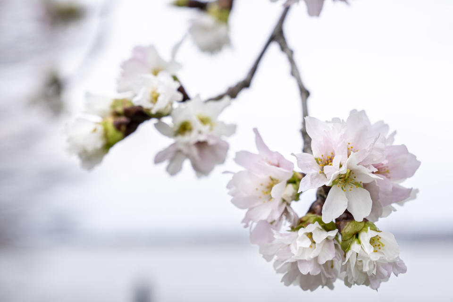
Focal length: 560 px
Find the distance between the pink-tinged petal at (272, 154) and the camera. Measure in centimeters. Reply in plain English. About 19.7 centimetres.
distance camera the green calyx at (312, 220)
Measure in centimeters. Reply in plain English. 18.5 centimetres, roughly.
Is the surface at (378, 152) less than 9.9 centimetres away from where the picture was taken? No.
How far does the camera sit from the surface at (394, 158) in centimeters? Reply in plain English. I'd say 18.7 centimetres.
